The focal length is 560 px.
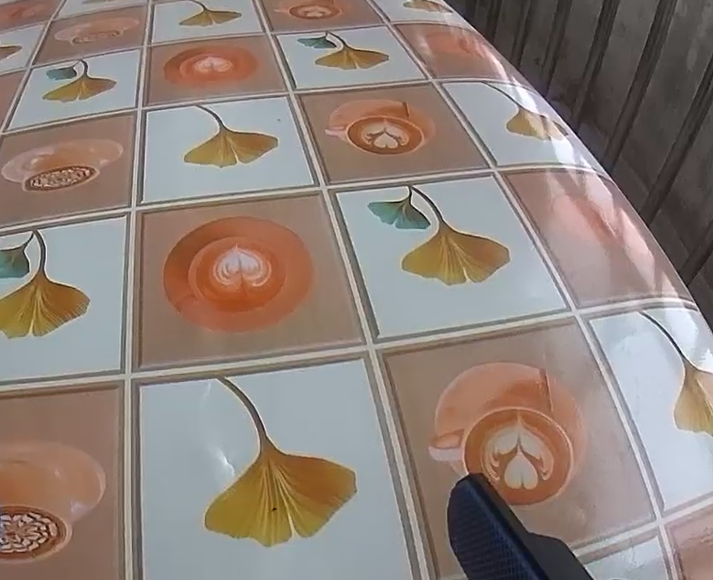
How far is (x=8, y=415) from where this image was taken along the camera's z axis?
0.612 ft

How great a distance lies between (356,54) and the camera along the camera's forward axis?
392 millimetres

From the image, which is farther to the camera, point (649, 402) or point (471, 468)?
point (649, 402)

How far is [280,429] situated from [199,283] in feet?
0.260

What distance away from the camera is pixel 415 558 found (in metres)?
0.174

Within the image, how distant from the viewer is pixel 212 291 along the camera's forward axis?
9.41 inches

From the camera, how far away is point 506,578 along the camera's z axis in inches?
3.28

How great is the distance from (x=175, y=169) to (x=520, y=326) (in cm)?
19.4

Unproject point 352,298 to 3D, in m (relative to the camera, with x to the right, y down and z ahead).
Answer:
(-0.002, 0.003, 0.244)

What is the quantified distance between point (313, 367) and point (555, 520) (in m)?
0.111

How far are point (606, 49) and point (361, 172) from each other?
104.0 cm

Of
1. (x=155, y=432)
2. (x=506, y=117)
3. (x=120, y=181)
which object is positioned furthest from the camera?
(x=506, y=117)

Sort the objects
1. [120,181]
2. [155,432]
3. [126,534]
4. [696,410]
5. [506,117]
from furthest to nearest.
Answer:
1. [506,117]
2. [120,181]
3. [696,410]
4. [155,432]
5. [126,534]

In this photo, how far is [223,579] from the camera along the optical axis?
0.162 metres

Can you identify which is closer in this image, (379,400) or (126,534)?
(126,534)

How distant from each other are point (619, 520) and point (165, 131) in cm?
30.8

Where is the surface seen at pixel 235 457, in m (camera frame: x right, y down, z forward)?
(-0.042, 0.060, 0.191)

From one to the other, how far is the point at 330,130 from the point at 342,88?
5.3cm

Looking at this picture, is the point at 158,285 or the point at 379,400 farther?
the point at 158,285

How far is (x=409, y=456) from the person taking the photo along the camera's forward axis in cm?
19.9

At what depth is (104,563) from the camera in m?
0.158

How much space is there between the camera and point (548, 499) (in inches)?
7.51

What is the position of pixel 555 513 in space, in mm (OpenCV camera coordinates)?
(77, 79, 188)
